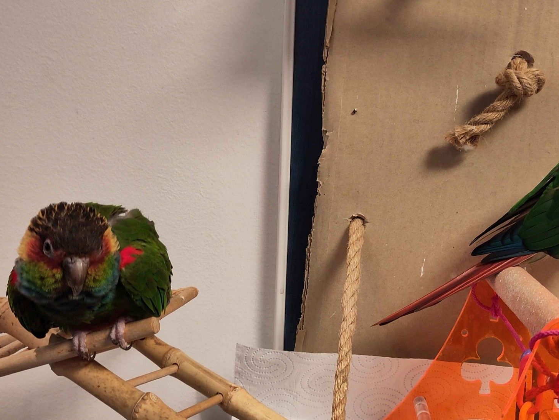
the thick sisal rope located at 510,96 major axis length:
0.09 meters
